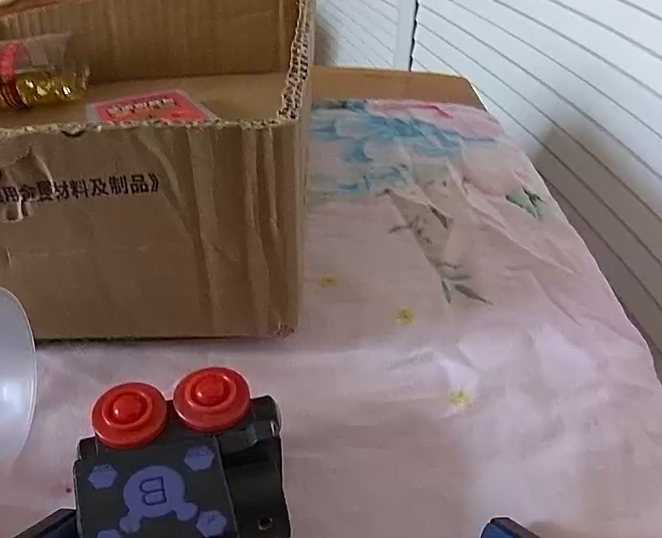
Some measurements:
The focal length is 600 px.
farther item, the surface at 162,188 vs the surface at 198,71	the surface at 198,71
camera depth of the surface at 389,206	11 inches
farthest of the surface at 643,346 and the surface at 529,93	the surface at 529,93
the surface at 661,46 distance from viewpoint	13 inches
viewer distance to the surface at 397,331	8 inches
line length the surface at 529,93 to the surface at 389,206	12 inches
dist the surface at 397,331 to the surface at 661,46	12 inches
